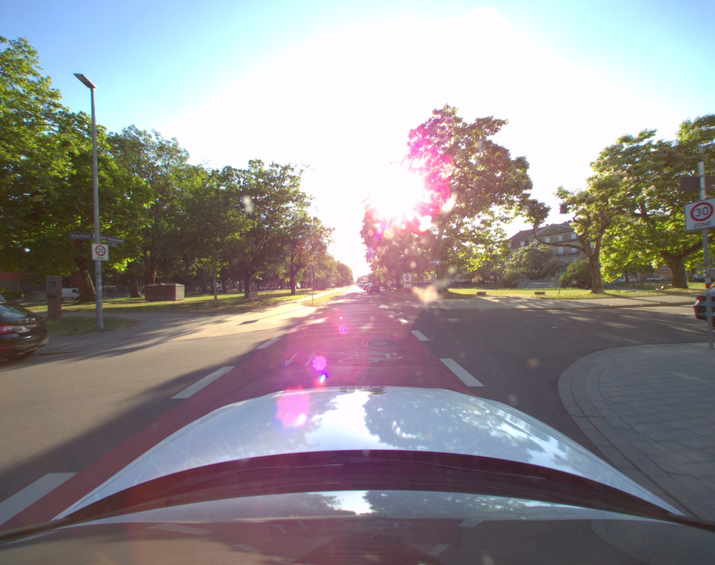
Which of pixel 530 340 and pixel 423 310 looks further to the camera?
pixel 423 310

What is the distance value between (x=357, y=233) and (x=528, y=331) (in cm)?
2165

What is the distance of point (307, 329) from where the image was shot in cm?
978

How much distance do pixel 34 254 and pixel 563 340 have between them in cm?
3230

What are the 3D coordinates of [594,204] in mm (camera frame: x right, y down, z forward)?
(15155, -4908, 17905)

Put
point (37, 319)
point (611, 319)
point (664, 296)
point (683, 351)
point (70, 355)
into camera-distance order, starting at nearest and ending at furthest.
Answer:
point (683, 351) < point (37, 319) < point (70, 355) < point (611, 319) < point (664, 296)

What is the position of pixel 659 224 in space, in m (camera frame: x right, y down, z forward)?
(28.07, -5.31, 26.04)

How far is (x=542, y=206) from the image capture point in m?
21.6

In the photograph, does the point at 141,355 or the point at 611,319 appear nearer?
the point at 141,355

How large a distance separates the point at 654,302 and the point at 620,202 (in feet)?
37.8

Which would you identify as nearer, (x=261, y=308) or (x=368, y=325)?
(x=368, y=325)

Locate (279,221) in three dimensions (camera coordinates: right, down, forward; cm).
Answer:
(-803, -618, 2881)

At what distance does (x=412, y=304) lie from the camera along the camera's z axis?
62.4ft

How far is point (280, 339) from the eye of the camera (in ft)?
26.9

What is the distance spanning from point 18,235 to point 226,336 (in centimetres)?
1941

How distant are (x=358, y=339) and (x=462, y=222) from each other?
76.6 feet

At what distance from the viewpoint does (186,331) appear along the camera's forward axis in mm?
10099

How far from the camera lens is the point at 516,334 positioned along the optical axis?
773 cm

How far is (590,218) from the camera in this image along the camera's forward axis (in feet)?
71.0

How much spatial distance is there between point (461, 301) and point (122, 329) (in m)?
18.3

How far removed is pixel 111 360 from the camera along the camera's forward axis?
628cm

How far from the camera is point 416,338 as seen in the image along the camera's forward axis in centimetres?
739

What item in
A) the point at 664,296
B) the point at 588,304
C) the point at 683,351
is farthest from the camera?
the point at 664,296
